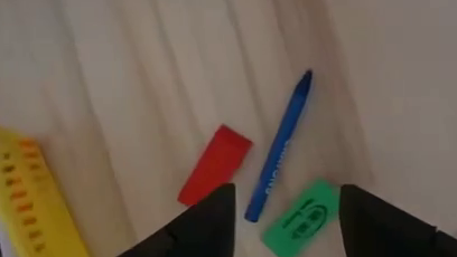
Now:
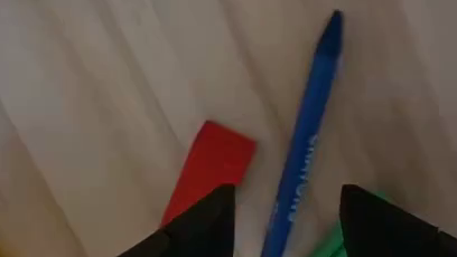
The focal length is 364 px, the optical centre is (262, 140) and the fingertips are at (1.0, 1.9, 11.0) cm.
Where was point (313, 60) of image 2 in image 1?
[291, 97]
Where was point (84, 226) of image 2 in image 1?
[129, 188]
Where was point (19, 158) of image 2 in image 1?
[92, 131]
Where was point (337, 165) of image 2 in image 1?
[300, 161]
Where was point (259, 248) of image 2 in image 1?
[244, 210]
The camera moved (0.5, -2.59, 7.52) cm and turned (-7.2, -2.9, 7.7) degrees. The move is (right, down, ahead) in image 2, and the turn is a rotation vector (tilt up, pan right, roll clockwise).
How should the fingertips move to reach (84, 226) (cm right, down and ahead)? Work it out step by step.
In image 1: (129, 188)
Lens distortion: small
Without the rotation = (129, 188) rotated by (7.2, 2.9, -7.7) degrees = (155, 157)
Shift in x = 155 - 84 = 71 px
Pixels from centre = 155 - 262 = -107 px
Depth = (focal length · move right - pixels from centre · move ahead) / shift = (364 · 0.5 - (-107) · 7.52) / 71 = (182 - (-804.64)) / 71 = 986.64 / 71 = 13.9 cm
Right of the camera = (x - centre x) · depth / focal length = (84 - 262) · 13.9 / 364 = -6.8 cm
Down from the camera = (y - centre y) · depth / focal length = (226 - 140) · 13.9 / 364 = 3.3 cm
Offset = (right, down, depth) - fingertips = (-6.8, 3.3, 13.9) - (1.0, 1.9, 11.0) = (-7.8, 1.4, 2.9) cm
If I closed now, would that point be between the fingertips? no
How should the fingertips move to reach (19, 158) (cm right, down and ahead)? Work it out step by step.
In image 1: (92, 131)
Lens distortion: small
Without the rotation = (92, 131) rotated by (7.2, 2.9, -7.7) degrees = (110, 107)
Shift in x = 110 - 19 = 91 px
Pixels from centre = 110 - 262 = -152 px
Depth = (focal length · move right - pixels from centre · move ahead) / shift = (364 · 0.5 - (-152) · 7.52) / 91 = (182 - (-1143.04)) / 91 = 1325.04 / 91 = 14.6 cm
Right of the camera = (x - centre x) · depth / focal length = (19 - 262) · 14.6 / 364 = -9.7 cm
Down from the camera = (y - centre y) · depth / focal length = (158 - 140) · 14.6 / 364 = 0.7 cm
Offset = (right, down, depth) - fingertips = (-9.7, 0.7, 14.6) - (1.0, 1.9, 11.0) = (-10.7, -1.2, 3.6) cm
If I closed now, would that point be between the fingertips? no
